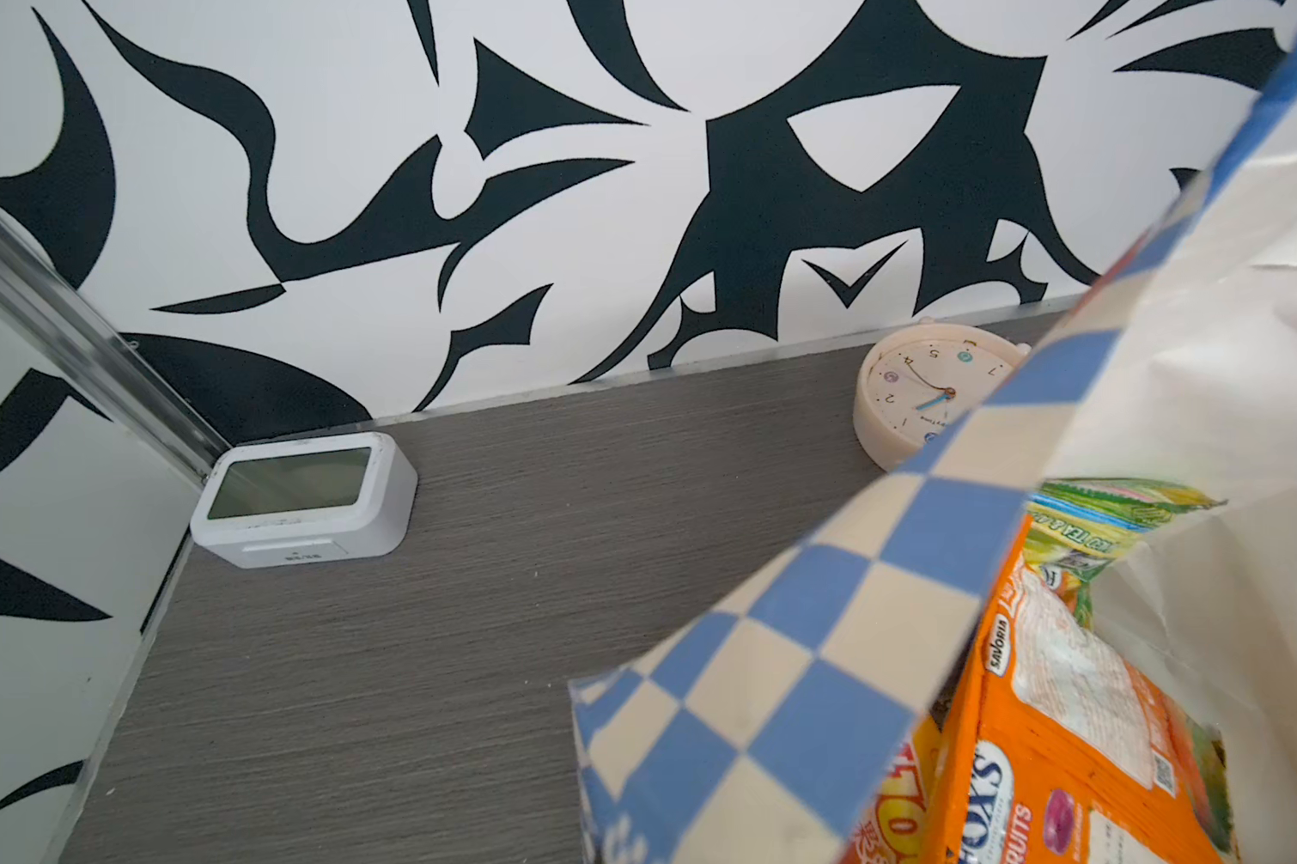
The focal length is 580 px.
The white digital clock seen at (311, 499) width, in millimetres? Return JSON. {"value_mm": 85}
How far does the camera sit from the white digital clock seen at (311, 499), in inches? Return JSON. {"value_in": 15.8}
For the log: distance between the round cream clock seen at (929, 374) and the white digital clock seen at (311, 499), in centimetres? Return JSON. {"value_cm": 44.9}
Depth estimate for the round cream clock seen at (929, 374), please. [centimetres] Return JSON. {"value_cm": 42.2}
